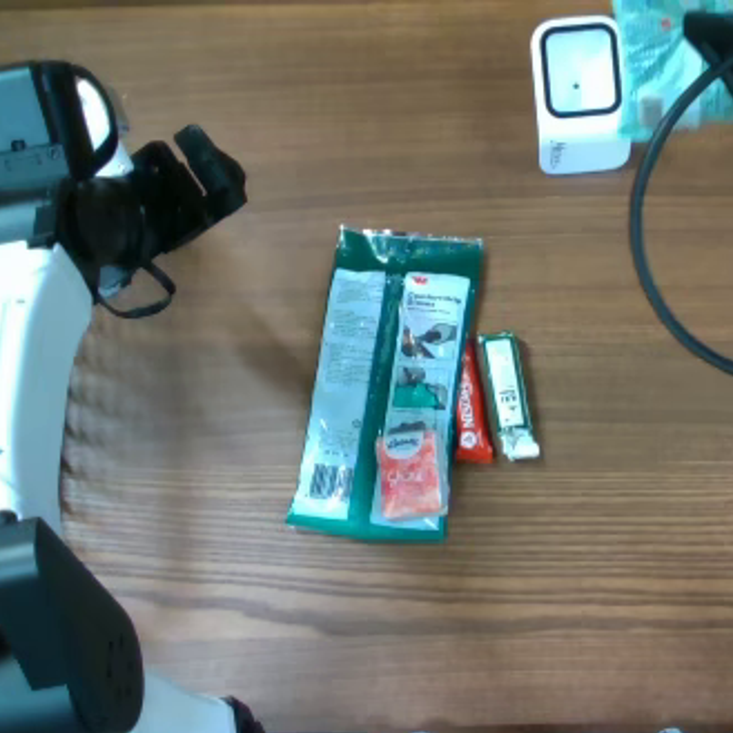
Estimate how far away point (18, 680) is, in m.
0.45
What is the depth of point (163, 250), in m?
0.73
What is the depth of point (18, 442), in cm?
46.6
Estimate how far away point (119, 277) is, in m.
0.74
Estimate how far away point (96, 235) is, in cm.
58.2
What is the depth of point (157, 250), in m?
0.73
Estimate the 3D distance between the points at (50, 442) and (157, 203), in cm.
26.6
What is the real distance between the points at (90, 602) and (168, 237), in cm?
34.5
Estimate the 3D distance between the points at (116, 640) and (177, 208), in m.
0.35
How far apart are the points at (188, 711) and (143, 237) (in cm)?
31.5
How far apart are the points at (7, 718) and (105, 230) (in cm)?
28.3
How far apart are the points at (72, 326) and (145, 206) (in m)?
0.17
